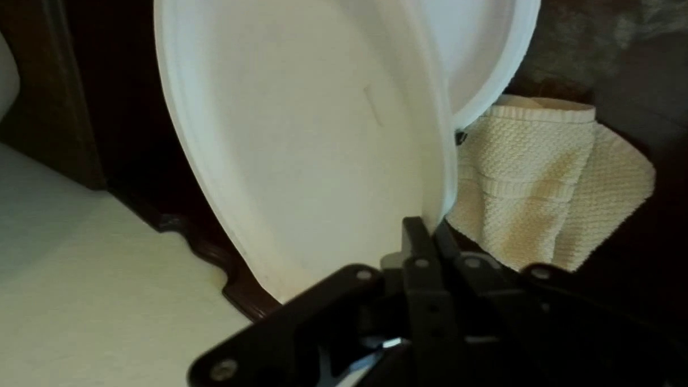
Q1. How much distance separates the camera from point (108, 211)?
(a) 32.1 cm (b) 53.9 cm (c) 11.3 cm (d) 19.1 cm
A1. b

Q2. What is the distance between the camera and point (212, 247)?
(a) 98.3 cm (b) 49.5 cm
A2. b

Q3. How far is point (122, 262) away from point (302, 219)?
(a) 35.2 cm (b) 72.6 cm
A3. a

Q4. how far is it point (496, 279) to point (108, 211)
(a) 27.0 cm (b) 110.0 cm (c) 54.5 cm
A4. c

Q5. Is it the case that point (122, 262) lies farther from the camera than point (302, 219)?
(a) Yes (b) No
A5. a

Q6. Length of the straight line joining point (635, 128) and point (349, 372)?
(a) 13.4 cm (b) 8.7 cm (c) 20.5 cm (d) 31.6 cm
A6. d

